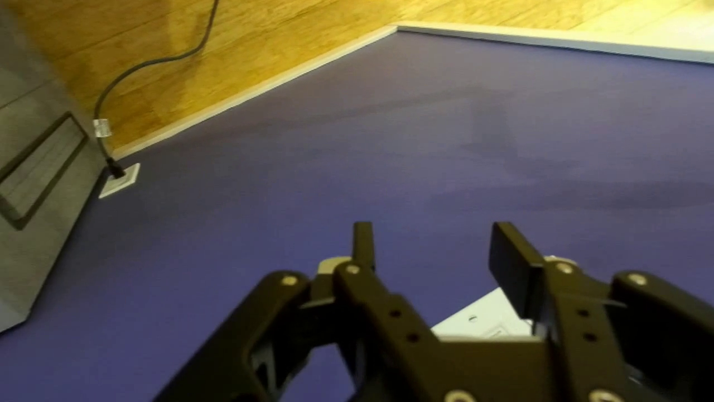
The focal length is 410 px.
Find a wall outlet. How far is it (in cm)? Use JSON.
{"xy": [119, 181], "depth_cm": 93.8}
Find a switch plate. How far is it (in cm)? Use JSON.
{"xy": [473, 317], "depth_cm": 31.4}
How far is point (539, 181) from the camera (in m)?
0.423
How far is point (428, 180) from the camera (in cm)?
49.1
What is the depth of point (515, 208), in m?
0.402
